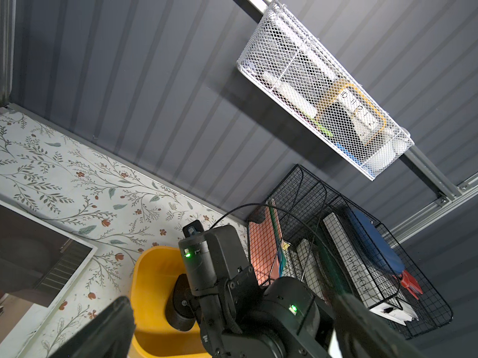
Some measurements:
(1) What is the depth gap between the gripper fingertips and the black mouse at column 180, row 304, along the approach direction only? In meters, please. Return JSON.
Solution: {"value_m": 0.175}
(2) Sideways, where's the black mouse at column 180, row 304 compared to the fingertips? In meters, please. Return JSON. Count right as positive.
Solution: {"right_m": -0.087}
